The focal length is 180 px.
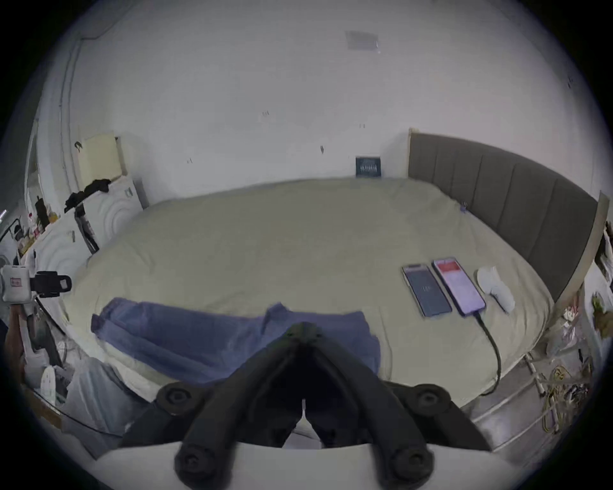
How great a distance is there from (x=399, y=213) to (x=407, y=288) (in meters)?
0.336

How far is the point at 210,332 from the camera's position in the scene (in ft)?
0.790

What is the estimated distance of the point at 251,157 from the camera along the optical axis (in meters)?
1.096

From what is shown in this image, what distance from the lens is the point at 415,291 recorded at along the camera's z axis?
322 mm

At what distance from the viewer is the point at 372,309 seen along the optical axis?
0.308m

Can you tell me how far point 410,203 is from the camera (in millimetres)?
629

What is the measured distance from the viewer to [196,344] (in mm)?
226

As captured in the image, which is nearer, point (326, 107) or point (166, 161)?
point (326, 107)

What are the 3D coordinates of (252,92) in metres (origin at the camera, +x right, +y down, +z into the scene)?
(-0.345, -0.969, 0.852)

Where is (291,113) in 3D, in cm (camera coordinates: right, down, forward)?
(-9.6, -82.6, 94.3)

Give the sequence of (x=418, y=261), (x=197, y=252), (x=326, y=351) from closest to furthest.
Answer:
(x=326, y=351) → (x=418, y=261) → (x=197, y=252)

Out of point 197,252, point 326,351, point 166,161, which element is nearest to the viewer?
point 326,351

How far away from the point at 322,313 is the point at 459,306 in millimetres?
284

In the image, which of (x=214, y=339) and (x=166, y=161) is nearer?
(x=214, y=339)

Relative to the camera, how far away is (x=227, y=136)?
1.009 meters

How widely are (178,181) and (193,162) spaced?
9.04 inches

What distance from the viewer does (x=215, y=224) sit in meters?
0.651

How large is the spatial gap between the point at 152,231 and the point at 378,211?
103.0 centimetres

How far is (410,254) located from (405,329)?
0.215 meters

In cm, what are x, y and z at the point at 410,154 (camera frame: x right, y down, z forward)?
(67.0, -58.5, 95.0)

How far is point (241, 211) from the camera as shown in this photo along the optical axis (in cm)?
73.5

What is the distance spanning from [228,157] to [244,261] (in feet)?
3.251

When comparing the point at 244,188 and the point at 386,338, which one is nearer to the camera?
the point at 386,338
